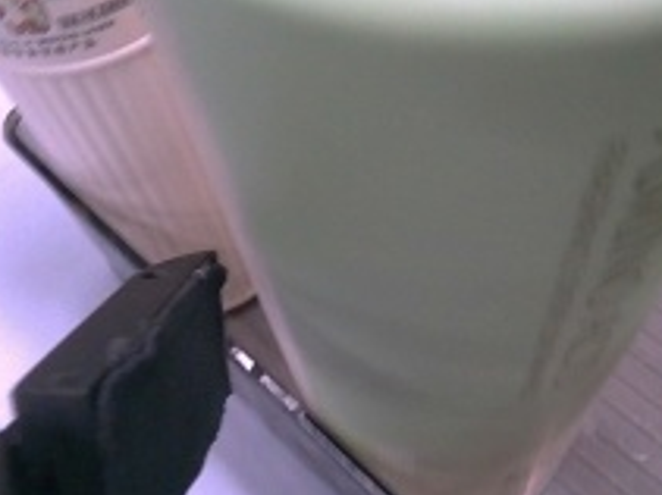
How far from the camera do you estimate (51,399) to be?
0.220 feet

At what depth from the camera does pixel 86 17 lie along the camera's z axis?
0.466ft

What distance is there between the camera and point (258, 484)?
0.703 ft

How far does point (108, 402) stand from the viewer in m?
0.07

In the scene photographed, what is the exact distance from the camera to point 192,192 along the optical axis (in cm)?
19.4

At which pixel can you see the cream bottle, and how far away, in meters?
(54,29), 0.143 meters

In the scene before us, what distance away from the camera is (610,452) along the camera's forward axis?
0.20 meters

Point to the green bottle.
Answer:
(494,217)

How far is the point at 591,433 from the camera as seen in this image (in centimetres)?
20.6

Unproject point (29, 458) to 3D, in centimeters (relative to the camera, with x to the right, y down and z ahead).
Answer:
(-2.8, 2.0, 6.9)

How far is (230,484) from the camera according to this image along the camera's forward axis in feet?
0.71

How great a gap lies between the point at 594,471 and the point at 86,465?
0.17 meters

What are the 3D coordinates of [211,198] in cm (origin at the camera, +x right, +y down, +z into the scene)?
(-3.3, -1.4, 20.1)

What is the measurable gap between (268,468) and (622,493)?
109 mm

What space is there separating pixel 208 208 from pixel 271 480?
0.09m
